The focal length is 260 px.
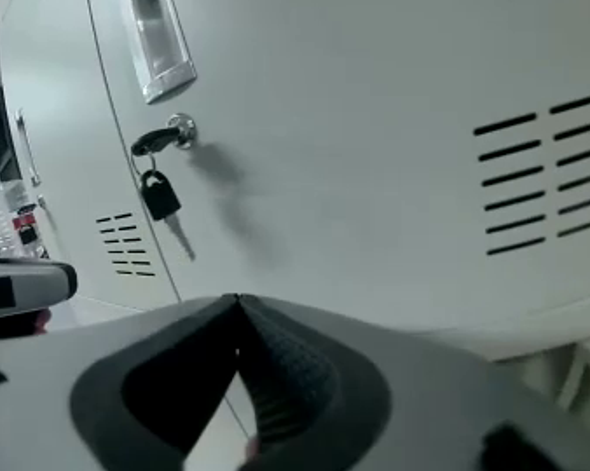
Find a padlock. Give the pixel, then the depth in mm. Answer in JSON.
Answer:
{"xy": [157, 191], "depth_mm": 120}

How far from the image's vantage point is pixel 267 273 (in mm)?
157

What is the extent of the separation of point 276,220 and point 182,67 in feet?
0.327

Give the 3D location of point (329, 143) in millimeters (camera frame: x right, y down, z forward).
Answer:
(16, -40, 115)

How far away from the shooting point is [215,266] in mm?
170

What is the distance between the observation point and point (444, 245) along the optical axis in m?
0.122

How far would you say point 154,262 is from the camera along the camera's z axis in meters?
0.201

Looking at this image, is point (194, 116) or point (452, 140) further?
point (194, 116)

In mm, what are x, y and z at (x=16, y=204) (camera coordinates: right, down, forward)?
(-1333, -59, 857)

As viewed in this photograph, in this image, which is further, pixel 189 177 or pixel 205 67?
pixel 189 177

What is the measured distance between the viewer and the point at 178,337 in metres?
0.075

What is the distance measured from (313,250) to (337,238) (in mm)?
15

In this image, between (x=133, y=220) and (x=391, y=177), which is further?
(x=133, y=220)

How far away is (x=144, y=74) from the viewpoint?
12.2 centimetres

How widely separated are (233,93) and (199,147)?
1.45 inches

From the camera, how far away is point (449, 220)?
0.116 metres

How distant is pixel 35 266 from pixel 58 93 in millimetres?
177

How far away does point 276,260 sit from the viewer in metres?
0.151
